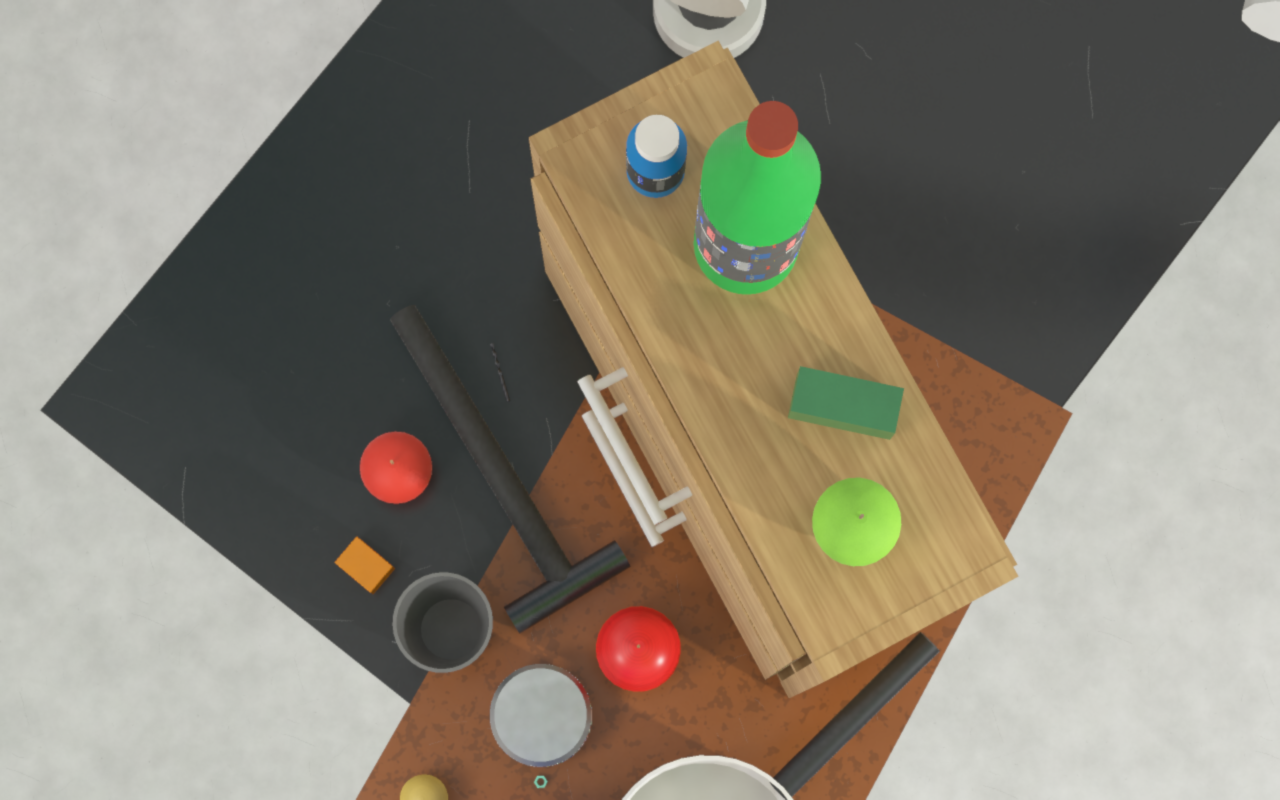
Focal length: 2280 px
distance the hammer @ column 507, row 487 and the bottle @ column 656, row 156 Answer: about 0.46m
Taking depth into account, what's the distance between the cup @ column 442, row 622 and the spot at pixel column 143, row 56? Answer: about 1.31m
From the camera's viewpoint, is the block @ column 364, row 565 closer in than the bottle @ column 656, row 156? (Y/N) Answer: N
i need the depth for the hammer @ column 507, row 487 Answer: about 1.94m
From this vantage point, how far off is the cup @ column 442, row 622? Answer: about 1.94m
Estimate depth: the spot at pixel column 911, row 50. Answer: about 2.03m
